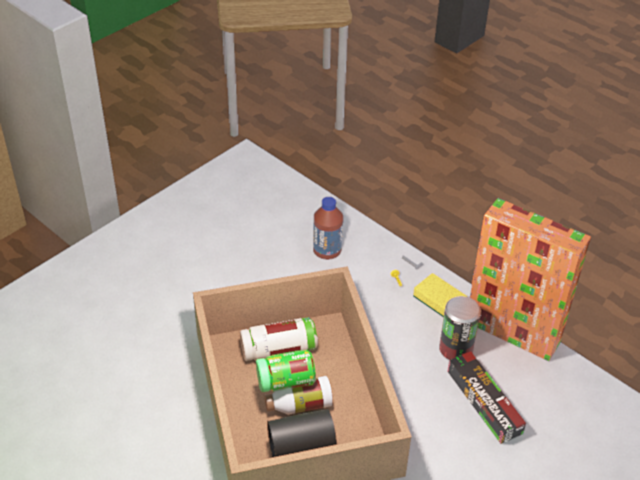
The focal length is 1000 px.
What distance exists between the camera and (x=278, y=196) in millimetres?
2243

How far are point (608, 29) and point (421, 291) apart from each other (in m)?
2.528

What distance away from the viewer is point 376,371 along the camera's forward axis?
177.1 centimetres

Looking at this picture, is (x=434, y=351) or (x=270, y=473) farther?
(x=434, y=351)

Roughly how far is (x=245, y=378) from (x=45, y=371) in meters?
0.376

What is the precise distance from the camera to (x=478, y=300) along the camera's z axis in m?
1.929

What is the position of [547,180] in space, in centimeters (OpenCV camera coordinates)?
(78.1, -20.4, 344.6)

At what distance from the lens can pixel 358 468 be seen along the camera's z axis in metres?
1.680

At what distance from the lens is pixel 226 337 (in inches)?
76.63

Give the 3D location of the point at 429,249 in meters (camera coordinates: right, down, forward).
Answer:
(0.349, 0.030, 3.197)

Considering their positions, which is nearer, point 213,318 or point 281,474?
point 281,474

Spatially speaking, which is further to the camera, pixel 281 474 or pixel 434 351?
pixel 434 351

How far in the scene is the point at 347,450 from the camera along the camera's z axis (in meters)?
1.633

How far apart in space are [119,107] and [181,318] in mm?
1884

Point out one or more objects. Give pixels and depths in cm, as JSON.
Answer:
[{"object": "box", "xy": [486, 397], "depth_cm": 181.4}]

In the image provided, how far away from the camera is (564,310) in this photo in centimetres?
182.8

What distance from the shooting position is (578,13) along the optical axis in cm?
420.9

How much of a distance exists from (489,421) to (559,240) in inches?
13.69
